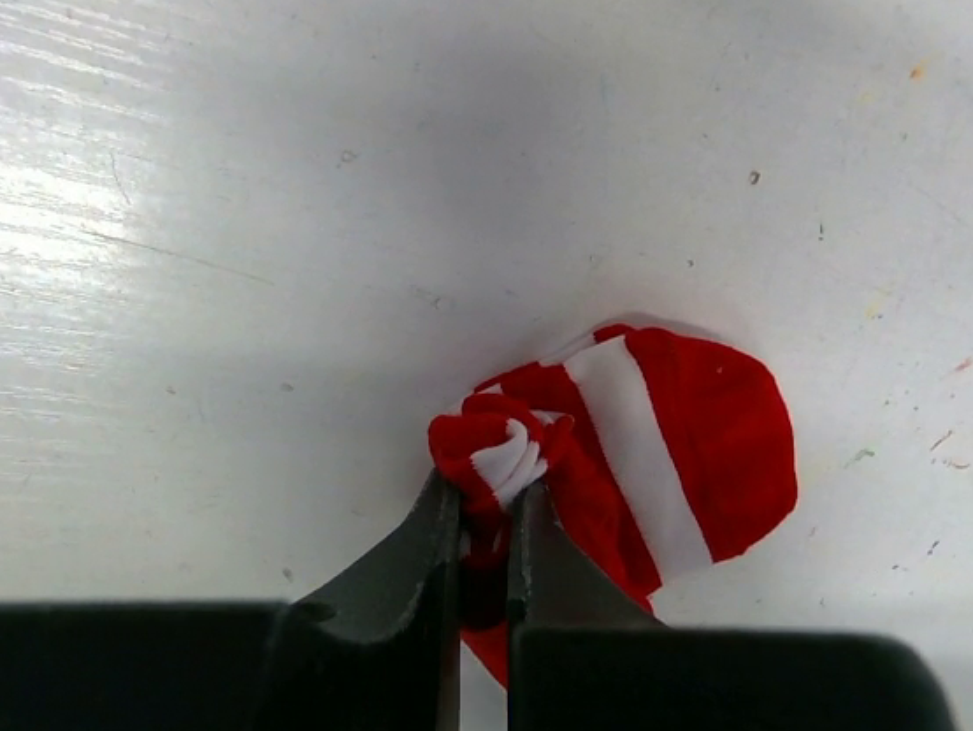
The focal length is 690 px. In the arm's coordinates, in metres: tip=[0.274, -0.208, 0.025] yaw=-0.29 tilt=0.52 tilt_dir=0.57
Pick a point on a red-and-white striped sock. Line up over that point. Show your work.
Red-and-white striped sock: pixel (654, 427)
Where the gripper would land: (473, 444)
Gap right in the image ≈ 0.042 m
Gap up in the image ≈ 0.004 m
Image right, in the arm's axes = (cos(yaw), sin(yaw)) = (cos(-0.29), sin(-0.29)) = (0.958, -0.286)
Image up, in the arm's axes = (-sin(yaw), cos(yaw)) = (0.286, 0.958)
Move = gap right · image right + gap up · image up = 0.042 · (0.958, -0.286) + 0.004 · (0.286, 0.958) = (0.041, -0.008) m
New position = tip + move = (0.274, -0.208) + (0.041, -0.008) = (0.315, -0.216) m
Distance to move = √(0.041² + (-0.008)²) = 0.042 m
Lined up before moving (within 0.02 m)? 0.042 ≥ 0.02, so no
